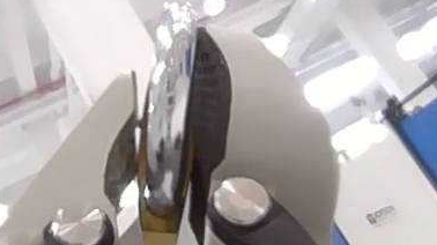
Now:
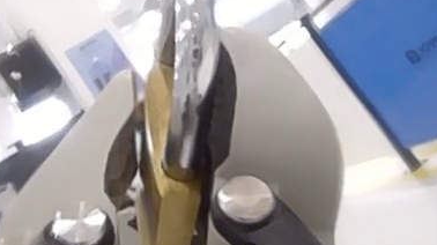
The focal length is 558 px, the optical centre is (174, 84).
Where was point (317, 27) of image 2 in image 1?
[400, 121]
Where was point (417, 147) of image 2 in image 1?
out of view
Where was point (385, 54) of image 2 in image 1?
out of view
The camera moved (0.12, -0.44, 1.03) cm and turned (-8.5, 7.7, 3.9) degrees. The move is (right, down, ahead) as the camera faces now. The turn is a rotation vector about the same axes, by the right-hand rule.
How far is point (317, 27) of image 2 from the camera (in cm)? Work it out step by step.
Same point in image 1: (400, 121)
Lens distortion: small
Corrected for the turn = (400, 121) rotated by (8.5, -7.7, -3.9) degrees = (316, 26)
Parallax in x = 316 - 317 = -1 px, too small to triangulate
Estimated depth ≈ 366.9 cm
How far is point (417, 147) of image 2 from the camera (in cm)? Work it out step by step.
Same point in image 1: out of view, so can't triangulate
Estimated depth ≈ 351.1 cm
